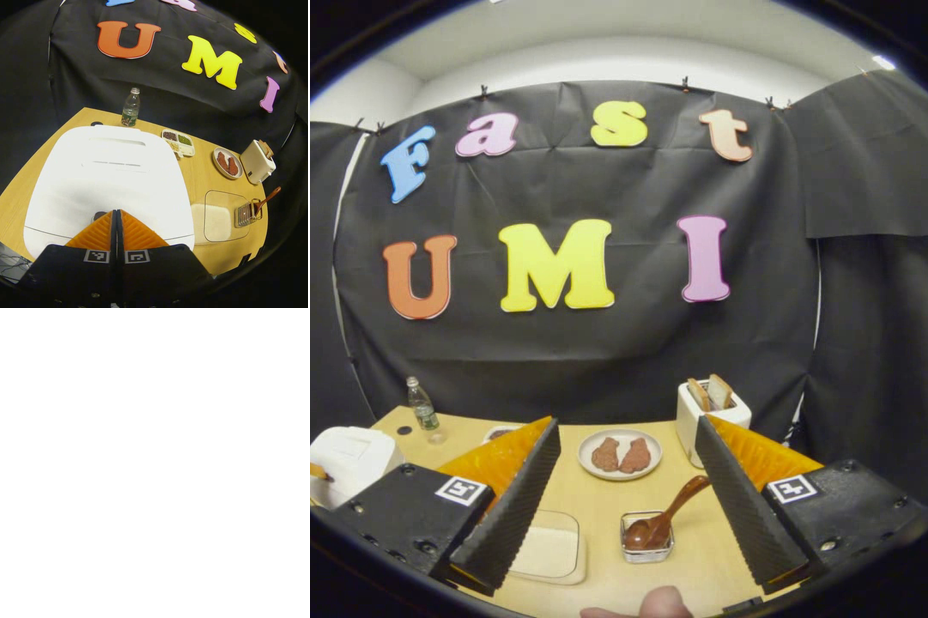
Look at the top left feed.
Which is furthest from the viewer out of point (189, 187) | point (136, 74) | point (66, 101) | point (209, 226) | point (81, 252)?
point (66, 101)

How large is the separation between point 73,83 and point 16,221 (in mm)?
748

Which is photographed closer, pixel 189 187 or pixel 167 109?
pixel 189 187

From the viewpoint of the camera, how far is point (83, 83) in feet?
1.83

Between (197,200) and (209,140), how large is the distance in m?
0.56

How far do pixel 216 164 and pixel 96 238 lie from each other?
0.56 meters

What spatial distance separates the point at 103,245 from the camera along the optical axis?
7.7cm

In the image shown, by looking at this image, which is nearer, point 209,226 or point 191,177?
point 209,226

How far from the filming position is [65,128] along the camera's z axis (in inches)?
17.46

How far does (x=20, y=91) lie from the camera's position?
33.7cm

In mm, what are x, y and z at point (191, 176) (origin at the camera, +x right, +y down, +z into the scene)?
(137, 90, 468)

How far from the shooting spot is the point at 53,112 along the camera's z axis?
62.8 centimetres

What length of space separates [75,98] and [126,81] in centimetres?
31.5

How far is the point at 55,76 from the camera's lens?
485 millimetres

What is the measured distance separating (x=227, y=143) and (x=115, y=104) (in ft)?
2.50

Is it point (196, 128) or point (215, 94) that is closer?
point (215, 94)

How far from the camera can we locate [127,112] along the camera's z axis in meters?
0.45

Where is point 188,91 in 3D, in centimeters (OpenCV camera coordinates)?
(19.4, -35.8, 61.7)

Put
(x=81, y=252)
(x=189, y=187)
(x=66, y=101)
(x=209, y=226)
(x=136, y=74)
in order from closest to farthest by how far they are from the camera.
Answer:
(x=81, y=252)
(x=209, y=226)
(x=189, y=187)
(x=136, y=74)
(x=66, y=101)

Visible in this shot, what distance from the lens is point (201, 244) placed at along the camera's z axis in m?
0.29

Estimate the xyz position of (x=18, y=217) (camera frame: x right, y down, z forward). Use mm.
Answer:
(-302, 177, 163)

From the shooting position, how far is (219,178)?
51.0 cm

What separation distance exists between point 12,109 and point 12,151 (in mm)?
266
